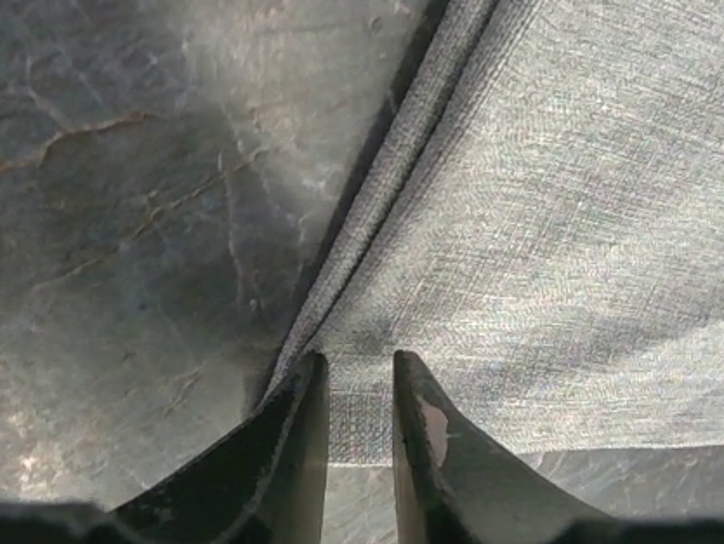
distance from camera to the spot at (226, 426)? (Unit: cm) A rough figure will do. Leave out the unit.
15
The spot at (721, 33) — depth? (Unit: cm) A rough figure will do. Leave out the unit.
14
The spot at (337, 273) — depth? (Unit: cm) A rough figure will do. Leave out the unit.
14
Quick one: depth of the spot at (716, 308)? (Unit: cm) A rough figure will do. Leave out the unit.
20
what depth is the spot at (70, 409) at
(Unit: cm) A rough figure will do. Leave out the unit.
13
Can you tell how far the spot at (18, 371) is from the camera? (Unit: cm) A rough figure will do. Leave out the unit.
12
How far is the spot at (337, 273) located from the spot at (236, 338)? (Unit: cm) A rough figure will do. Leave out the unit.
2
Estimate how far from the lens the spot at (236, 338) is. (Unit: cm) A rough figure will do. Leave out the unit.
14
